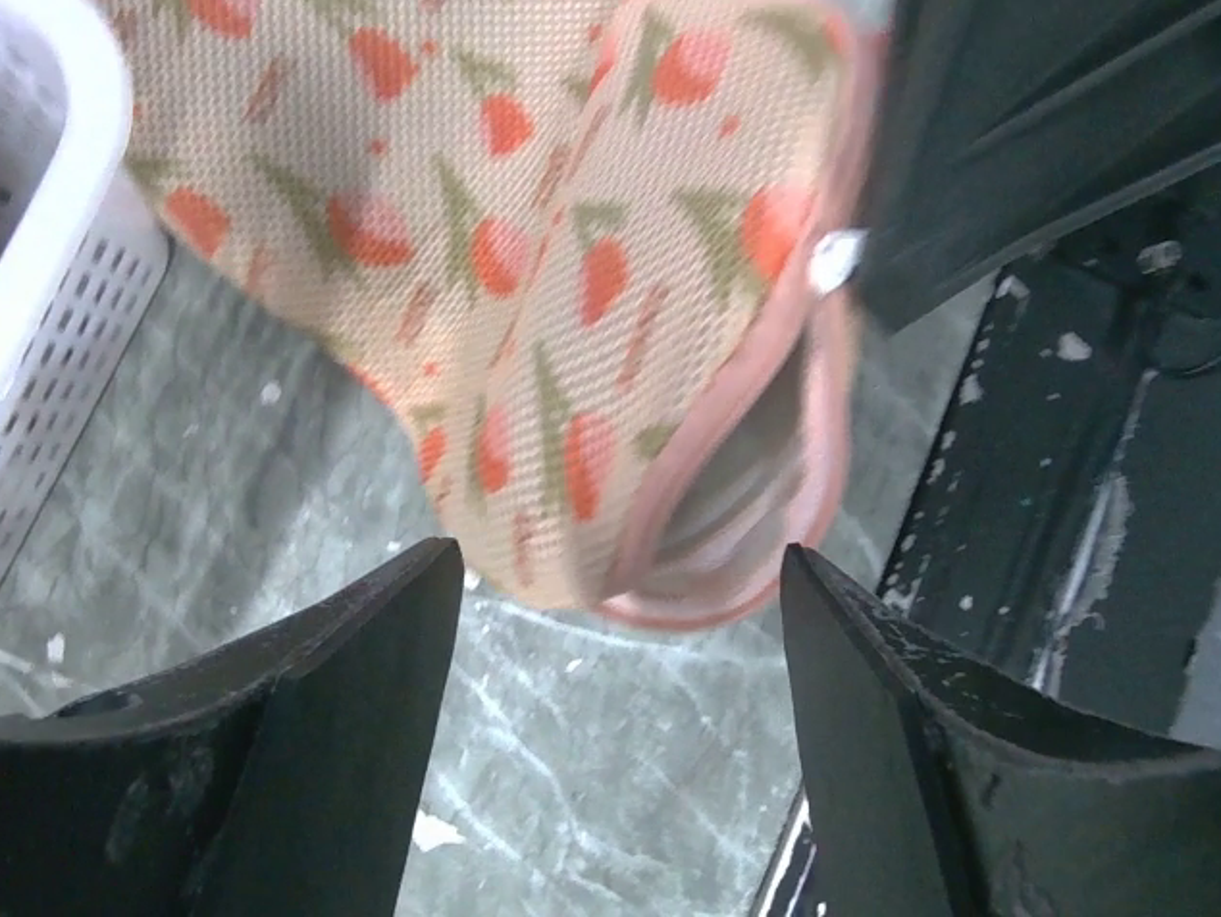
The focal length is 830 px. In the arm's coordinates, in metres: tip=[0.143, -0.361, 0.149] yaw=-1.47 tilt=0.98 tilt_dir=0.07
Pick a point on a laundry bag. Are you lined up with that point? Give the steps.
Laundry bag: at (592, 282)
Where the gripper would land if lowered straight down: (620, 554)
Gap right in the picture: about -0.008 m
Gap up in the picture: about 0.063 m
Picture right, in the arm's axes = (cos(yaw), sin(yaw)) = (cos(-1.47), sin(-1.47)) = (0.101, -0.995)
Picture up, in the arm's axes = (-sin(yaw), cos(yaw)) = (0.995, 0.101)
Move = gap right * picture right + gap up * picture up = -0.008 * (0.101, -0.995) + 0.063 * (0.995, 0.101) = (0.062, 0.014) m
Goal = tip + move = (0.143, -0.361) + (0.062, 0.014) = (0.205, -0.347) m
Length of the move = sqrt(0.062^2 + 0.014^2) = 0.064 m
Lined up (within 0.02 m)? 0.064 >= 0.02, so no
